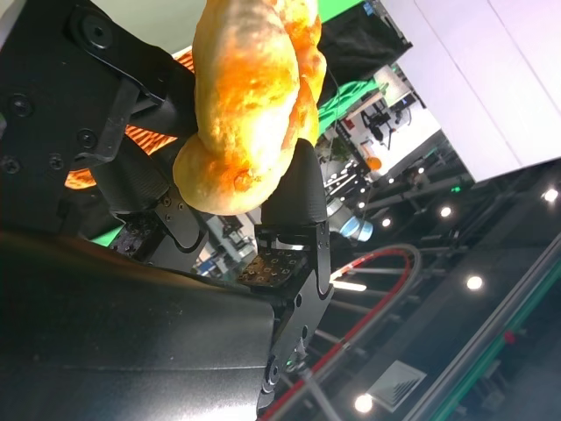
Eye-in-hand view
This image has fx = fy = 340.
(1) Which is the closer of the two, the surface at column 377, row 294 or the surface at column 526, row 281?
Solution: The surface at column 526, row 281.
(2) The surface at column 345, row 303 is further than the surface at column 537, row 379 by how much? No need to be exact.
Solution: 287 centimetres.
(3) how far between the surface at column 377, row 294 and the surface at column 526, row 281
No need to be exact.
Solution: 225 centimetres.
(4) Measure the surface at column 537, row 379 to the surface at column 507, row 274, straight line. No need to be exact.
Solution: 119 centimetres.
(5) is the surface at column 507, row 274 closer than 180 centimetres to the camera
Solution: No.
(6) Please determine whether the surface at column 337, row 316 is closer to the camera than the surface at column 535, row 307.
Solution: No.
